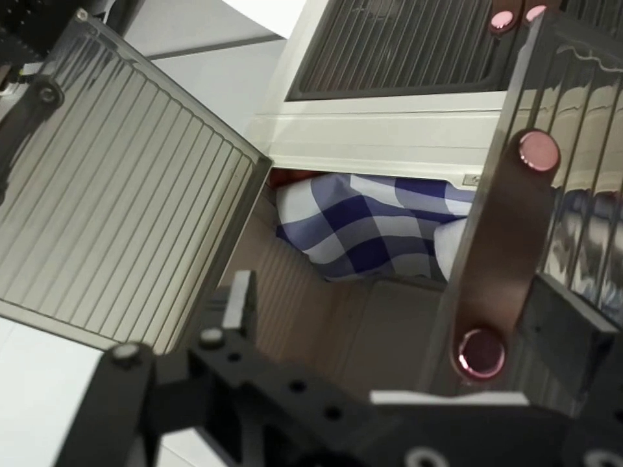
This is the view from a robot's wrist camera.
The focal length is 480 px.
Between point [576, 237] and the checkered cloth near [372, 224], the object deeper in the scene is the checkered cloth near [372, 224].
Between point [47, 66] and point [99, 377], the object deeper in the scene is point [47, 66].
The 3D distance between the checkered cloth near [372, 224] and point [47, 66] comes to 0.311 m.
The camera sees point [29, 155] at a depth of 0.310 m.
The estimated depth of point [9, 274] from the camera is 0.304 m.
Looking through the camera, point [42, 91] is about 0.313 m away.
